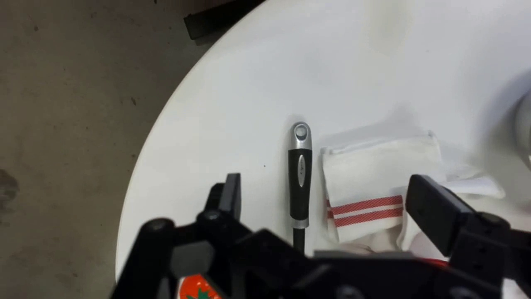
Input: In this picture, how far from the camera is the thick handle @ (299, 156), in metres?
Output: The camera is 0.371 metres from the thick handle @ (299, 156).
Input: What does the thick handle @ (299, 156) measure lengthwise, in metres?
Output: Roughly 0.101 metres.
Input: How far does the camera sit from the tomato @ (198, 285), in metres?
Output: It's 0.387 metres away.
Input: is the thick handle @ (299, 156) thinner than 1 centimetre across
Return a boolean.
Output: false
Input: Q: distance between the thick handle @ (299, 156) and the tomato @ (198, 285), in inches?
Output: Best guess: 8.2 inches.
